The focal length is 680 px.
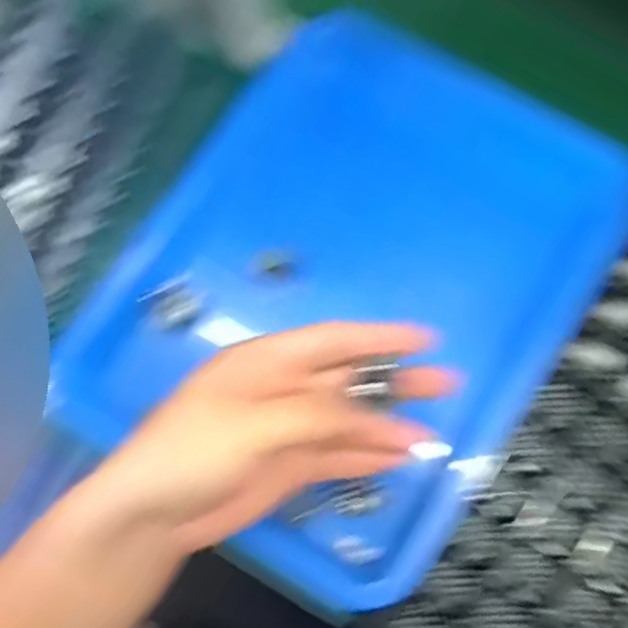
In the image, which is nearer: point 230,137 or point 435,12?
point 230,137

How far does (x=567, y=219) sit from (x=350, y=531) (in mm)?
243

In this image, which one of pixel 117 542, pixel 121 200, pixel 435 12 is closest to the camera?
pixel 117 542

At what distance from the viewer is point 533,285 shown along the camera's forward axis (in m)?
0.427

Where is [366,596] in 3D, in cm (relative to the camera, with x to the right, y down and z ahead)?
(3.2, 16.4, 38.1)

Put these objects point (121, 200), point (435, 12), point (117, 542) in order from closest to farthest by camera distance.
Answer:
point (117, 542)
point (121, 200)
point (435, 12)

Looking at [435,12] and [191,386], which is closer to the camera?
[191,386]

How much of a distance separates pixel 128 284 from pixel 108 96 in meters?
0.113

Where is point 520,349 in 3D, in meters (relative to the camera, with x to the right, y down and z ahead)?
(0.131, 0.024, 0.412)

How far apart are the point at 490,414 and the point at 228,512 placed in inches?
6.75

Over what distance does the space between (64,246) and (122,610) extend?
0.218m

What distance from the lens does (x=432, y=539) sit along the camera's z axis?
381 millimetres

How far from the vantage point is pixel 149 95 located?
45.1cm

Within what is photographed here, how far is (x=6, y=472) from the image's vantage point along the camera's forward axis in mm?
451

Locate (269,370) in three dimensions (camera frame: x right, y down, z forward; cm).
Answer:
(-1.9, 2.8, 32.2)

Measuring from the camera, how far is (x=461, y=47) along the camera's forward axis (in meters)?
0.713

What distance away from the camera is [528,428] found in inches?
16.06

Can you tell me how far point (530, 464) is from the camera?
1.320 feet

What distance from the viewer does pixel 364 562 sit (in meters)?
0.396

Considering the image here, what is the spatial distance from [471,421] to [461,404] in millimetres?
13

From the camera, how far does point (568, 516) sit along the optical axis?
1.257 ft

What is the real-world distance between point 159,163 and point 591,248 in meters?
0.290
